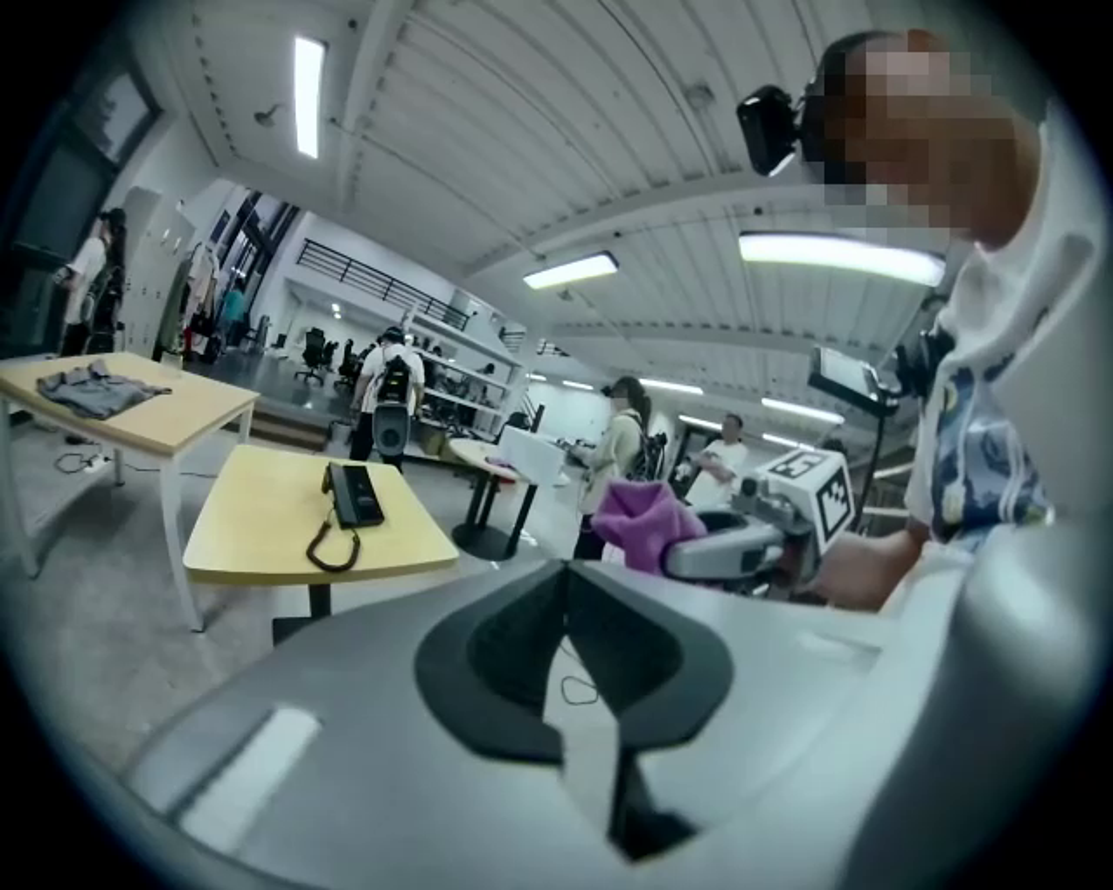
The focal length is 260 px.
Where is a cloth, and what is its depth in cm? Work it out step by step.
Pixel: (632, 508)
Endpoints: (610, 484), (667, 547)
Span in pixels = √((667 − 610)² + (547 − 484)²) = 85 px
Real span ≈ 6.6 cm
Distance from the camera = focal length × real span / span in pixels = 260 × 6.6 / 85 = 20.2 cm
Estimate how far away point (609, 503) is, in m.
0.213
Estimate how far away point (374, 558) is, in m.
0.475
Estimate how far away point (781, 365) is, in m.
2.794
